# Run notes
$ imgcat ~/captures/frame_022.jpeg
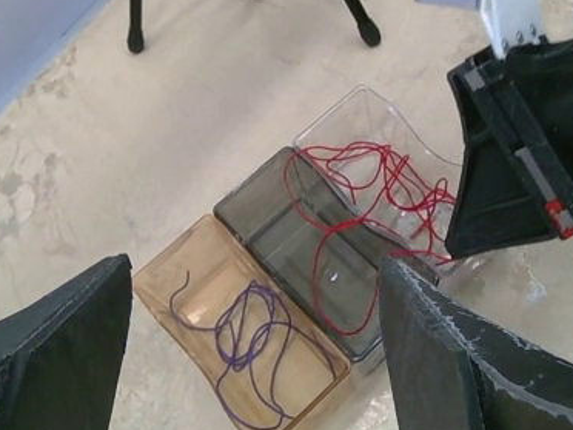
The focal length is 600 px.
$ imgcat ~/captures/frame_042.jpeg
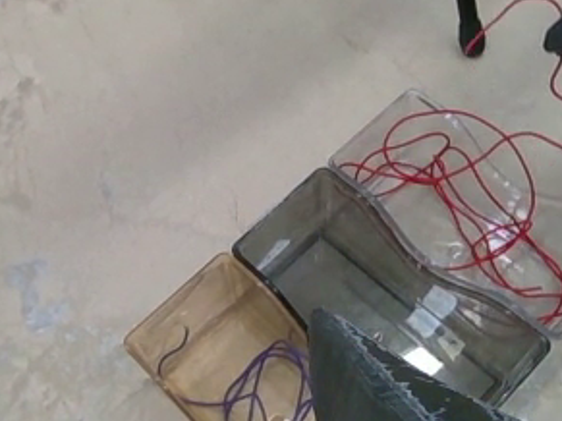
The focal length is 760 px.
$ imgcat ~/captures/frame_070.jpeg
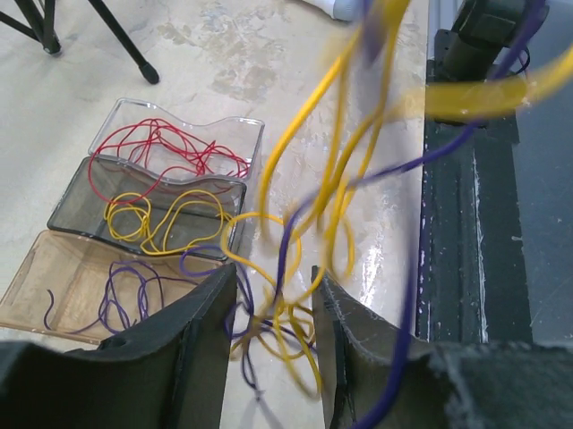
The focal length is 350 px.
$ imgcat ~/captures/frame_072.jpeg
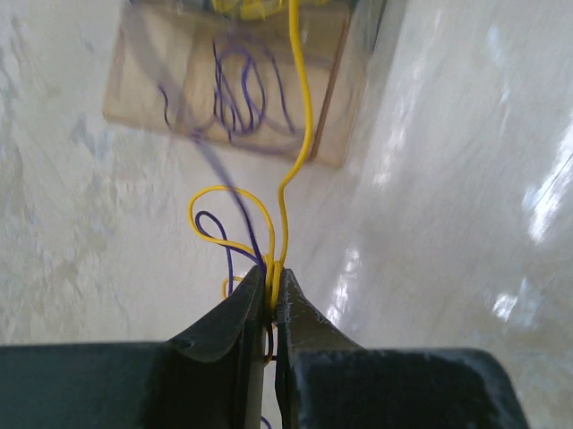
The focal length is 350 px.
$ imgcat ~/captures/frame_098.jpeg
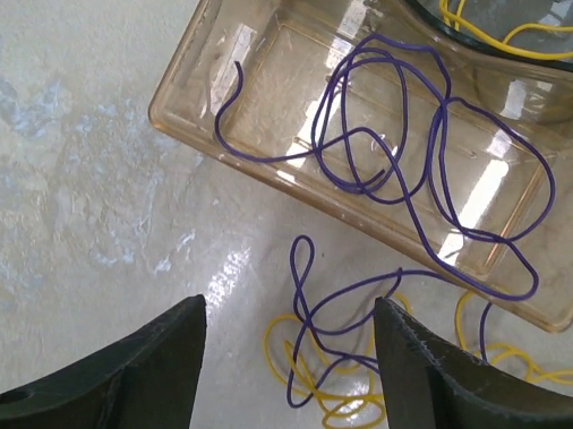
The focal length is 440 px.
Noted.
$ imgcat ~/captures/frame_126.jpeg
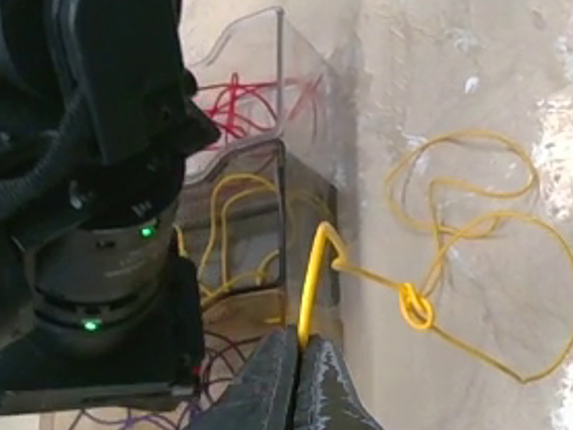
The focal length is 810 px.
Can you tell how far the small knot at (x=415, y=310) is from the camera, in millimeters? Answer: 418
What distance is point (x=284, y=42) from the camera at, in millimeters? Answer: 479
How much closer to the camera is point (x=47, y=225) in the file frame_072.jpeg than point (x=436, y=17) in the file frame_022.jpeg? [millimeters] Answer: 221
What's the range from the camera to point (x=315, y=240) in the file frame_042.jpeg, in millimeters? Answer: 510
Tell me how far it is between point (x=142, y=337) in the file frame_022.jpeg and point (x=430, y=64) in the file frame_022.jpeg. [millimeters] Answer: 357
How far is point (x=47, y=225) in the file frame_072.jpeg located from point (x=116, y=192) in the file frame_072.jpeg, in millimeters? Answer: 103
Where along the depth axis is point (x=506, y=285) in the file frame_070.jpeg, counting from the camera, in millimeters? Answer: 359
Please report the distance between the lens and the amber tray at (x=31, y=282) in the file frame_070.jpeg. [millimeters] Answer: 288
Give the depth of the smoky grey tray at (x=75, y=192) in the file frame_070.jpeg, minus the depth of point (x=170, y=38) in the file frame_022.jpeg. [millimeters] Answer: -328
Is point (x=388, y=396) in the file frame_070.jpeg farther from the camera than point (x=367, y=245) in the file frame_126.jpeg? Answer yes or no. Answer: No
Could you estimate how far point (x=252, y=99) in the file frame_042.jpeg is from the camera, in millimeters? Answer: 570
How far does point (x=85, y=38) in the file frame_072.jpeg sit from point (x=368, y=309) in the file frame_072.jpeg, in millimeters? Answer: 365
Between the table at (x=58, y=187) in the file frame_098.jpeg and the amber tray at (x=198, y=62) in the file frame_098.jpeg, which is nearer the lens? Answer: amber tray
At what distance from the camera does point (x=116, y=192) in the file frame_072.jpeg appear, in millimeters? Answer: 323
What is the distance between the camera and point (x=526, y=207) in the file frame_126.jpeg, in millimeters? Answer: 403
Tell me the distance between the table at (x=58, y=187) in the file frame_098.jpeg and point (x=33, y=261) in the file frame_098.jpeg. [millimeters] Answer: 39
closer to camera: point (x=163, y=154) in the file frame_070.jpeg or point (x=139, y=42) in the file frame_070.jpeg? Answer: point (x=163, y=154) in the file frame_070.jpeg
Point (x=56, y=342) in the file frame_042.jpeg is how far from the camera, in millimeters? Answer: 480
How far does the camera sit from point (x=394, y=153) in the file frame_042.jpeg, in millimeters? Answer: 542
